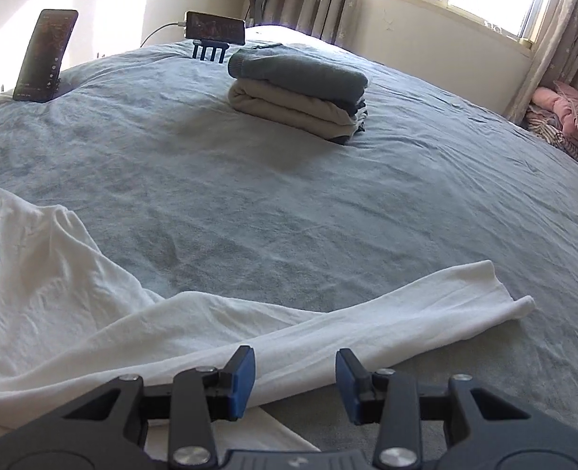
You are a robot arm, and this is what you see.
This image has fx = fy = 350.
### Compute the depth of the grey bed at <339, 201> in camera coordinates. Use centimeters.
Somewhere near 35.1 cm.

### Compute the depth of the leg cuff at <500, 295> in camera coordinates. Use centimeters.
Somewhere near 28.6 cm.

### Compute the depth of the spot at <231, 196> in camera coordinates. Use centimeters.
Somewhere near 31.6 cm.

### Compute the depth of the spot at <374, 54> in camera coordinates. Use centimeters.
Somewhere near 224.3 cm.

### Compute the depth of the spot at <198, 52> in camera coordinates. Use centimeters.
Somewhere near 83.1 cm.

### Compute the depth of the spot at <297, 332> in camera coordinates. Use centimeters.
Somewhere near 20.5 cm.

